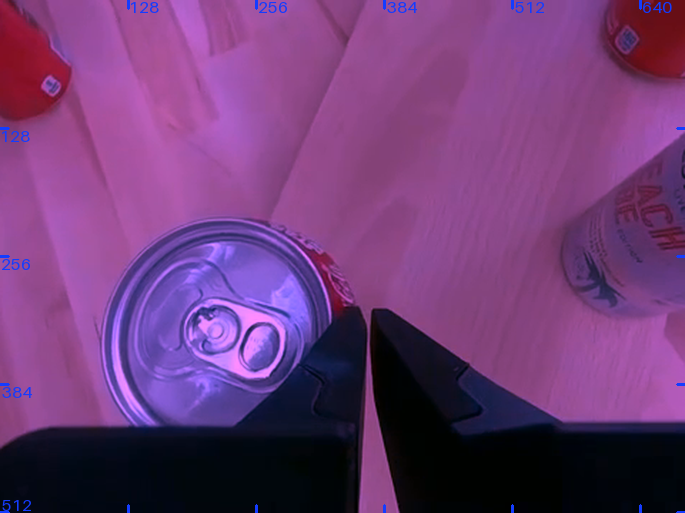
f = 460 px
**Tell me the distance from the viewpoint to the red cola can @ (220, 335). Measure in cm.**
Around 11.5 centimeters

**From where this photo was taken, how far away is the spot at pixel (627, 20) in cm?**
Around 23.1 centimeters

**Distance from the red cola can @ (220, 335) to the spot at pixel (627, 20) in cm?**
Around 24.9 centimeters

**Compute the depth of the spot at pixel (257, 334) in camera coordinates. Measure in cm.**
Around 11.4 centimeters

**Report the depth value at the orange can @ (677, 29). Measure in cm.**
Around 21.4 centimeters

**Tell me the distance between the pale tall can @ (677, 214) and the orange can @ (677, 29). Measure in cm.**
Around 13.0 centimeters

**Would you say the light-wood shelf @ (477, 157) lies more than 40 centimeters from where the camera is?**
No

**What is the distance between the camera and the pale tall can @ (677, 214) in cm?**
Around 14.0 centimeters

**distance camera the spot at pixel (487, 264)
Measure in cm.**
Around 22.9 centimeters

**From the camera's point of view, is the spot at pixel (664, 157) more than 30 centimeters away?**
No

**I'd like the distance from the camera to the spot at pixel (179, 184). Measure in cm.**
Around 30.2 centimeters

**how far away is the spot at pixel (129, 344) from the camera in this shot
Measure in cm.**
Around 11.6 centimeters

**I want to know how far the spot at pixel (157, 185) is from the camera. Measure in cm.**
Around 30.3 centimeters

